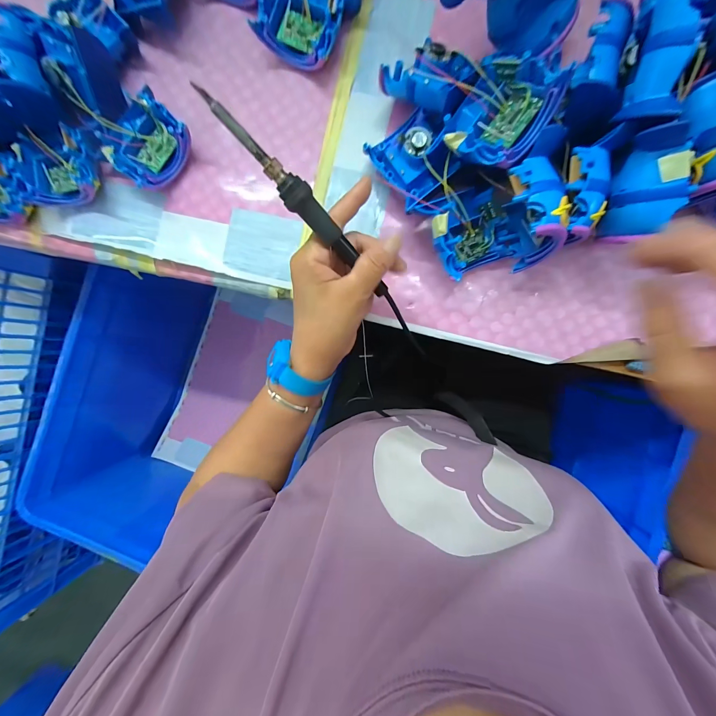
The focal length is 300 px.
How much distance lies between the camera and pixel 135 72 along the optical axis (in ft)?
1.136

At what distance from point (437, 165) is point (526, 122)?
0.249ft

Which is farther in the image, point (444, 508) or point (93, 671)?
point (444, 508)

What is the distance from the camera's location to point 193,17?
337 millimetres

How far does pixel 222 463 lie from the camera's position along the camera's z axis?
321 mm

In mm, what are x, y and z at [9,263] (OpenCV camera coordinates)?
(-592, -161, 514)

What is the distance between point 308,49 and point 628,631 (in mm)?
531

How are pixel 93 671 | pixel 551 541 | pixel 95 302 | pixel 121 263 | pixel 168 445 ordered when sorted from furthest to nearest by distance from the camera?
1. pixel 168 445
2. pixel 95 302
3. pixel 121 263
4. pixel 551 541
5. pixel 93 671

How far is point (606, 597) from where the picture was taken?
0.180 m

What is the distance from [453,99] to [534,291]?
0.655 feet

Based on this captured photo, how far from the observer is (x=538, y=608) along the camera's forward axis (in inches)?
6.76

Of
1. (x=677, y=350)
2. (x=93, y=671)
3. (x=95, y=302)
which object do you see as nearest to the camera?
(x=93, y=671)

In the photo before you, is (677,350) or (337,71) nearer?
(677,350)

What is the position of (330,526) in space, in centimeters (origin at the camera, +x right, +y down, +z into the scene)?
(-1.9, 11.2, 20.2)

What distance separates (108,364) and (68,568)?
0.565 m

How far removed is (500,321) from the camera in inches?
12.95

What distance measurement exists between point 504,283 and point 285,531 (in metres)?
0.313

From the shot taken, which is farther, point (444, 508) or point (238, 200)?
point (238, 200)

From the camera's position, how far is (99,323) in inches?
23.45

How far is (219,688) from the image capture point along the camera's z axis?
14.1 centimetres

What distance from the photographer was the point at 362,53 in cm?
32.8

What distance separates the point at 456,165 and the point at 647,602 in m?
0.366

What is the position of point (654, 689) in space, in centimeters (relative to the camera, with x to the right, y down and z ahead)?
(14.0, 15.6, 14.3)
